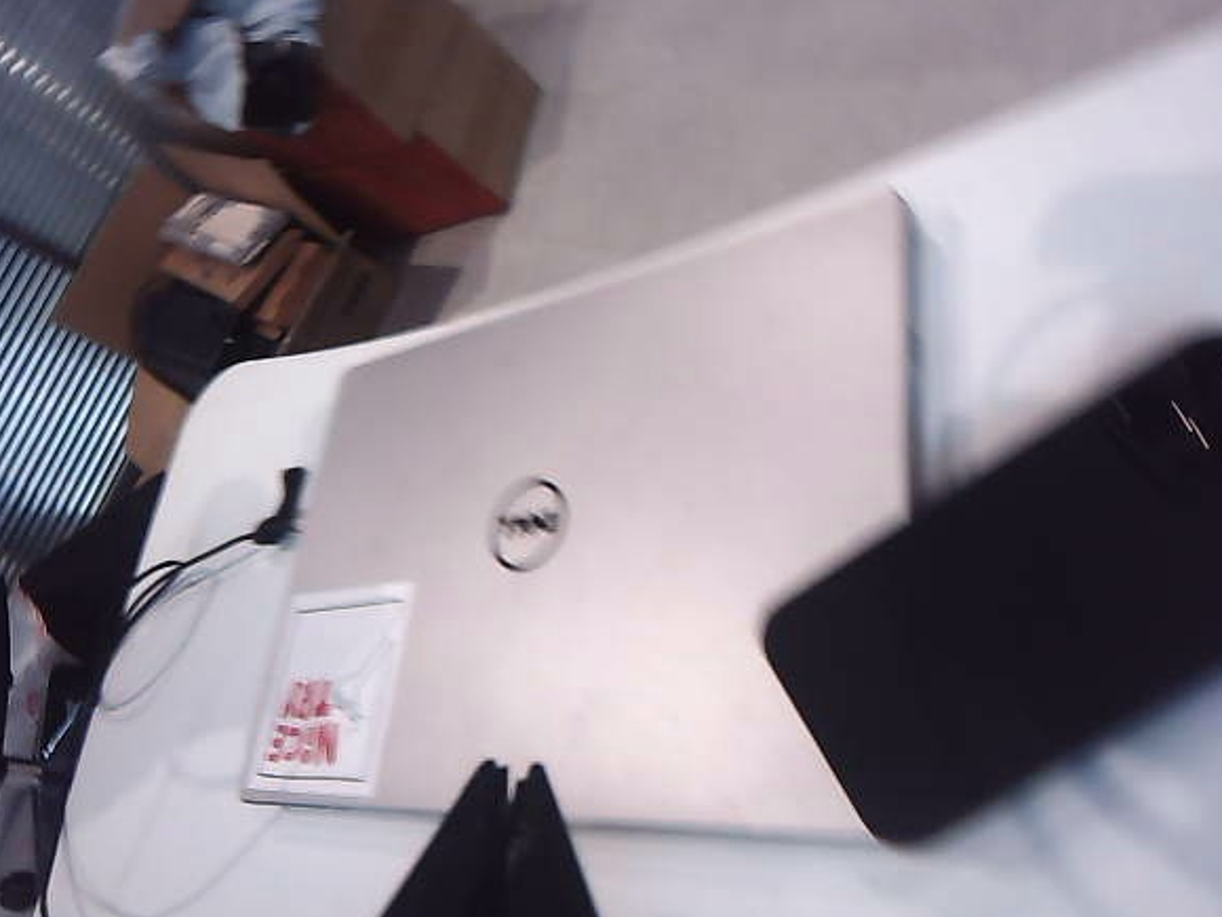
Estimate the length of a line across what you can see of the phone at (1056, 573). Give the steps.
Real span: about 7.3 cm
Opposite edges: (995, 471), (1139, 712)
Span in pixels = sqrt((1139 - 995)^2 + (712 - 471)^2) = 281 px
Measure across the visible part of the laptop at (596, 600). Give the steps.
Real span: about 23.0 cm
Opposite edges: (584, 823), (615, 270)
Span in pixels = sqrt((615 - 584)^2 + (823 - 270)^2) = 554 px
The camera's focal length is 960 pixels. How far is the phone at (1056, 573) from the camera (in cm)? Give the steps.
Distance from the camera = focal length * real span / span in pixels = 960 * 7.3 / 281 = 24.9 cm
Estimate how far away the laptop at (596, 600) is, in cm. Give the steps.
Distance from the camera = focal length * real span / span in pixels = 960 * 23.0 / 554 = 39.9 cm
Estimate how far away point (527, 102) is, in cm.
184.3
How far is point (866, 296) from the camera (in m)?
0.34
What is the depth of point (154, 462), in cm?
203.8
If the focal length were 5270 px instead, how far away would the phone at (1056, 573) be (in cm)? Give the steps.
Distance from the camera = focal length * real span / span in pixels = 5270 * 7.3 / 281 = 136.9 cm
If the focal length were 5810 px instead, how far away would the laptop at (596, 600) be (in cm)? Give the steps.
Distance from the camera = focal length * real span / span in pixels = 5810 * 23.0 / 554 = 241.2 cm
